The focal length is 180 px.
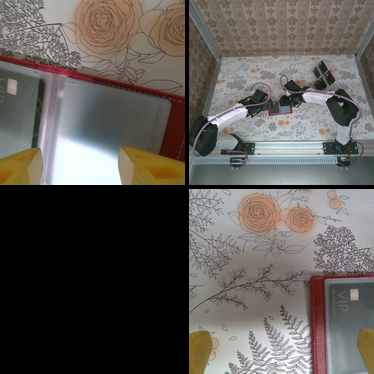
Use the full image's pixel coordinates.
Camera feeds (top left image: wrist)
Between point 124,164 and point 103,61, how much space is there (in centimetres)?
5.8

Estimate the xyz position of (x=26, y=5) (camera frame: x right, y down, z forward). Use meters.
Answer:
(-0.047, -0.062, 0.122)

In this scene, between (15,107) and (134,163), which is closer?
(134,163)

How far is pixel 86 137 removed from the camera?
12.0 cm

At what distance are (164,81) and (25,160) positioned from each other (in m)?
0.079

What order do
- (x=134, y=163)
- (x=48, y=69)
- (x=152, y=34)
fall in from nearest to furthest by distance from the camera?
(x=134, y=163)
(x=152, y=34)
(x=48, y=69)

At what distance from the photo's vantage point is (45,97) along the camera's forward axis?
12.2 cm

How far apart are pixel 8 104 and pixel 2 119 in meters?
0.014

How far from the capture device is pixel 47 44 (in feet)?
0.396

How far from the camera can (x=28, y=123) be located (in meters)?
0.127

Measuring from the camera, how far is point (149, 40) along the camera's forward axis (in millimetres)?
98

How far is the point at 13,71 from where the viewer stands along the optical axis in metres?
0.124

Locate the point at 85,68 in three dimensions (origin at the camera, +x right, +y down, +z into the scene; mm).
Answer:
(-5, -16, 113)

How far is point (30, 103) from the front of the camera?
0.124m

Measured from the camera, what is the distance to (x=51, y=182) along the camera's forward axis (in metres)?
0.138

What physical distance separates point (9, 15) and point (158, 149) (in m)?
0.137

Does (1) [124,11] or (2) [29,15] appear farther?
(2) [29,15]
